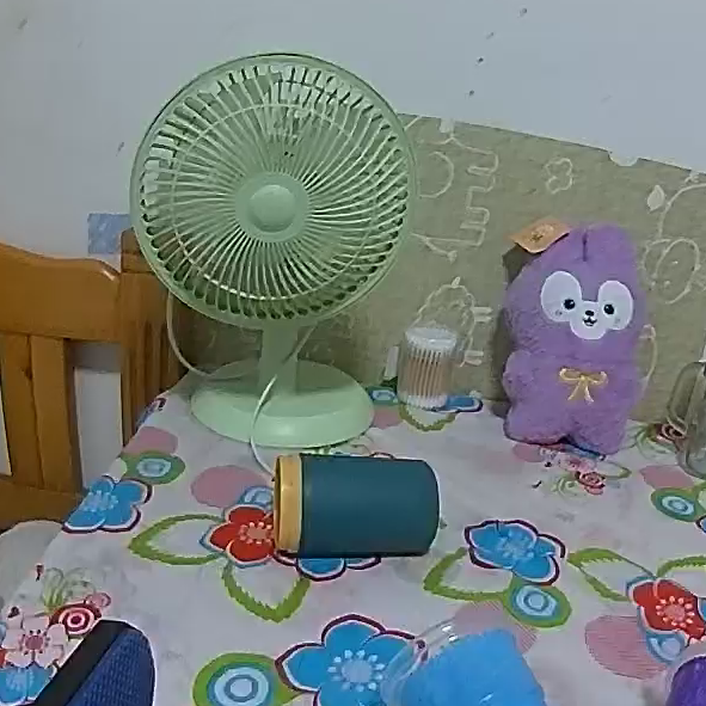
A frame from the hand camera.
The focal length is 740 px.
A lid slides in horizontally and hides the green desk fan only after hiding the purple plush toy. From which side of the image does it enter: left or right? -> Right.
Going to the purple plush toy after the teal tumbler, would the gripper head right or left? -> Right.
Rejecting the object shown lower in the frame, which of the teal tumbler or the green desk fan would be chosen? -> The green desk fan.
If you resized a life-size image of the purple plush toy to match the actual dimensions of the teal tumbler, would you be shrinking it? -> Yes.
